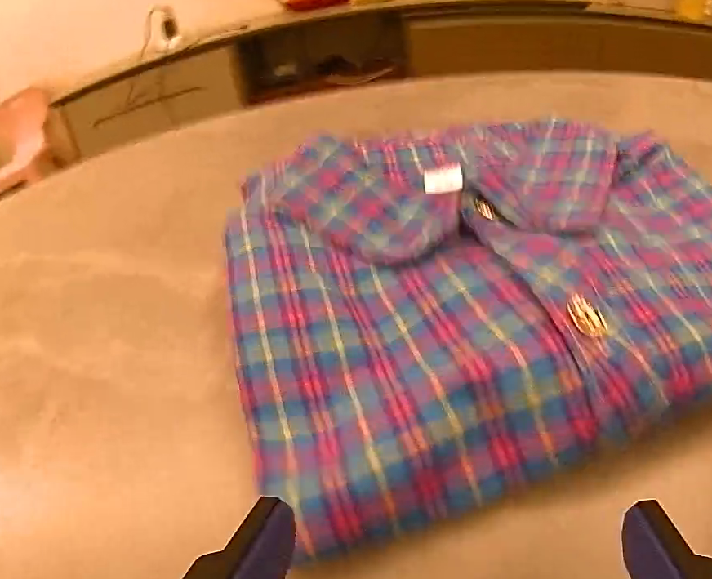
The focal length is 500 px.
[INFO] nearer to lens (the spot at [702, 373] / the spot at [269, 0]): spot at [702, 373]
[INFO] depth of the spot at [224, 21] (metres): 1.65
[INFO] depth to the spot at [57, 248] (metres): 0.39
